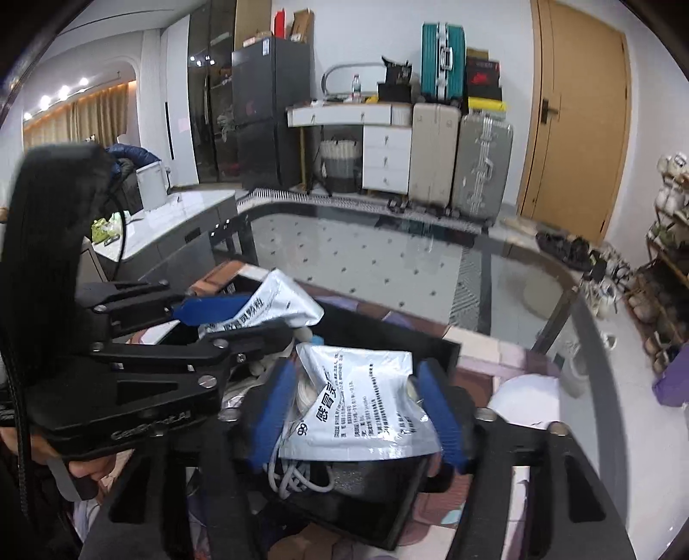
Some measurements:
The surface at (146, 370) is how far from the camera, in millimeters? 80 millimeters
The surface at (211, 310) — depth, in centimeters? 15.0 centimeters
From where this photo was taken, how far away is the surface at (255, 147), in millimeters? 1904 millimeters
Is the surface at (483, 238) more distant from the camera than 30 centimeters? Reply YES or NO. YES
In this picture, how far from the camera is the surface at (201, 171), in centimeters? 242.7 centimeters
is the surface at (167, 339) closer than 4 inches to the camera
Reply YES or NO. NO
